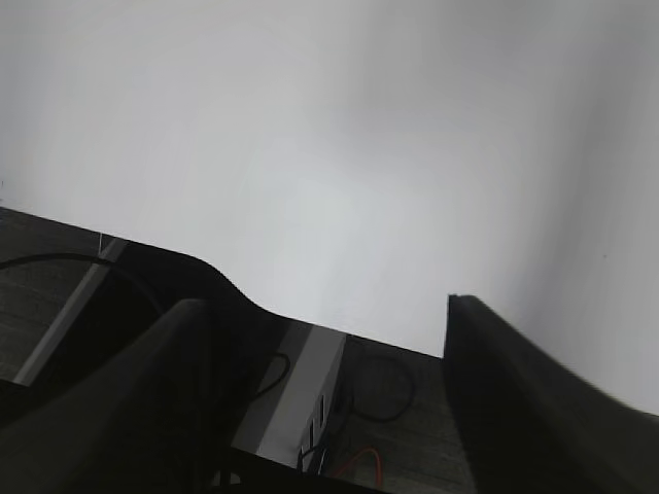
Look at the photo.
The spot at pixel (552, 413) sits 0.07 m from the camera.
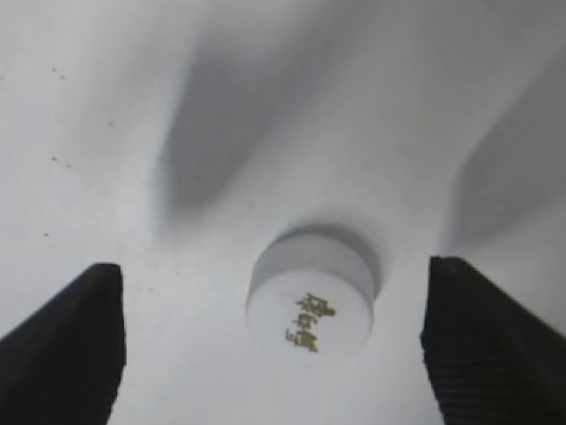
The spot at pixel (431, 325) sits 0.12 m from the camera.
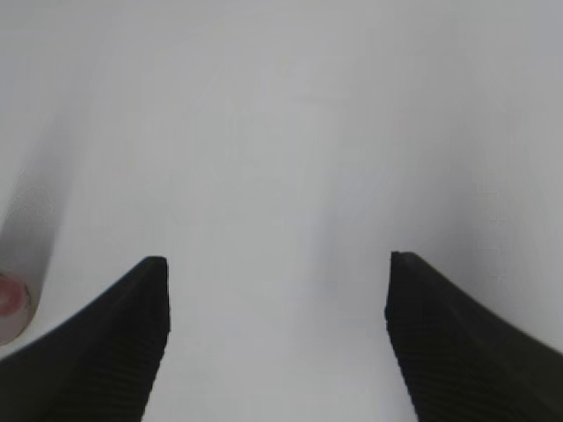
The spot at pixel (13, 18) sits 0.48 m from the camera.
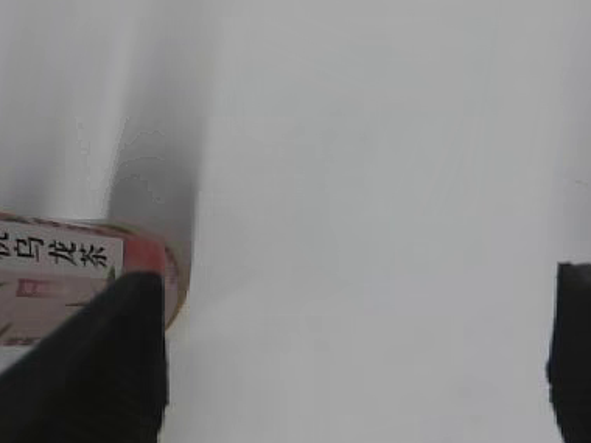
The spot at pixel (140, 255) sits 0.39 m from the camera.
